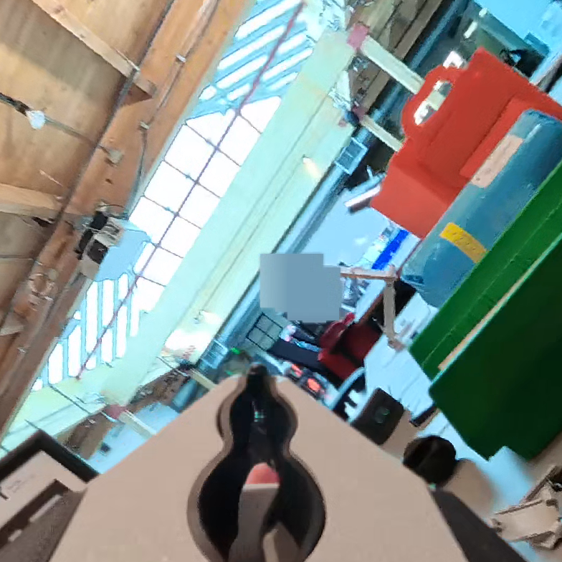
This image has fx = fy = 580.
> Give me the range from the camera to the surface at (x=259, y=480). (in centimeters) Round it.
18 centimeters
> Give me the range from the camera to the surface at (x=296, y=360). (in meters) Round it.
3.51 meters
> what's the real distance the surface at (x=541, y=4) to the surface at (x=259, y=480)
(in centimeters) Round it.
651 centimeters
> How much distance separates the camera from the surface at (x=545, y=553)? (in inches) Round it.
13 inches
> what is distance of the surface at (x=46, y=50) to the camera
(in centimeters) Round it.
449 centimeters
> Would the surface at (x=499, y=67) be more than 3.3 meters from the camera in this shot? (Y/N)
N
